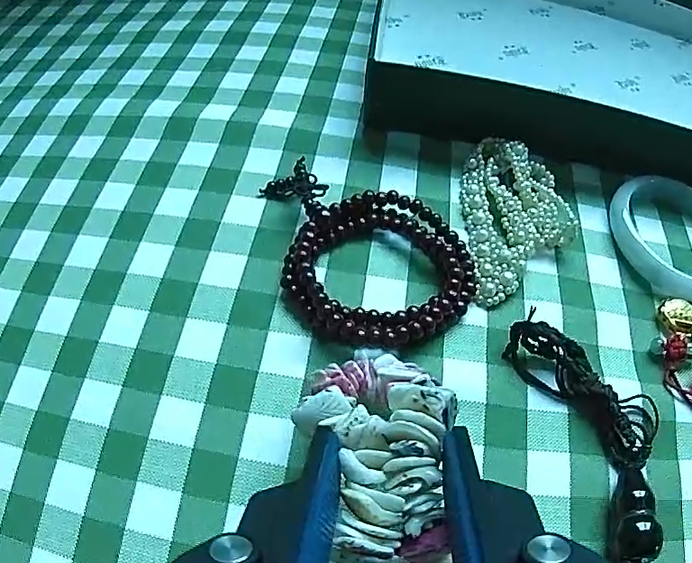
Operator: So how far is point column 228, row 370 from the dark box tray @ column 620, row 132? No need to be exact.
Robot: The direct distance between point column 228, row 370 and the dark box tray @ column 620, row 132 works out to 19 cm.
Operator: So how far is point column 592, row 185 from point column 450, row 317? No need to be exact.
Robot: The direct distance between point column 592, row 185 and point column 450, row 317 works out to 11 cm.
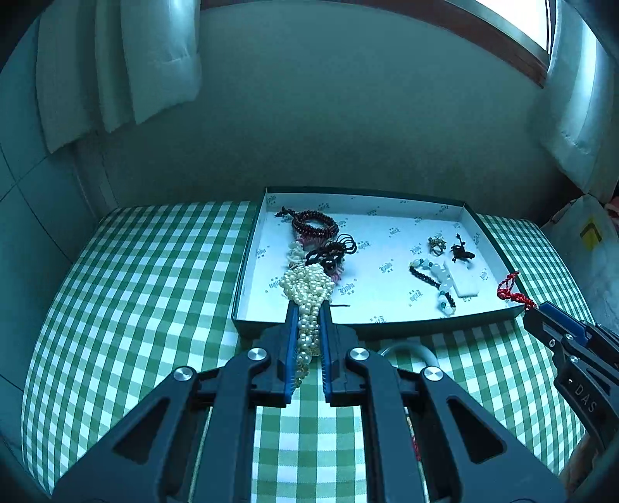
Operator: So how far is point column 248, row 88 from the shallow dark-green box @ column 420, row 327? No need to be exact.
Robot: The direct distance between point column 248, row 88 and the shallow dark-green box @ column 420, row 327 works out to 46 cm.
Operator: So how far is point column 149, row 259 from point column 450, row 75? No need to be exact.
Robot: The direct distance between point column 149, row 259 and point column 450, row 75 works out to 61 cm.
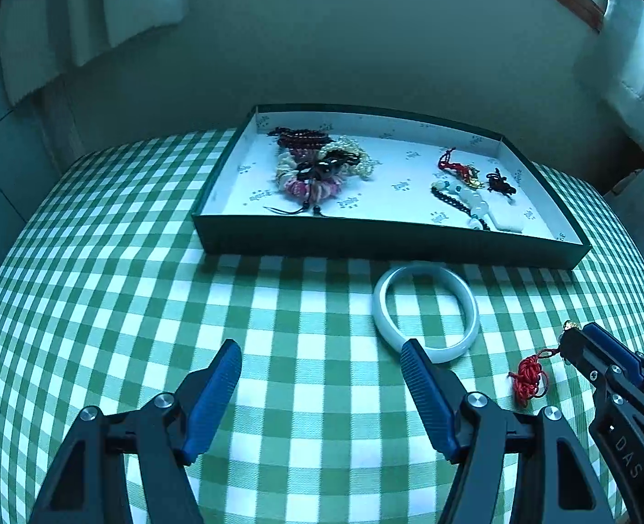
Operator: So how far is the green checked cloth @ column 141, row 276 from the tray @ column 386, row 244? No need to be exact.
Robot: The direct distance between the green checked cloth @ column 141, row 276 and the tray @ column 386, row 244 works out to 17 cm.
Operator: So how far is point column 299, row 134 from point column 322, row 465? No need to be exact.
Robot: The direct distance between point column 299, row 134 and point column 322, row 465 works out to 30 cm.
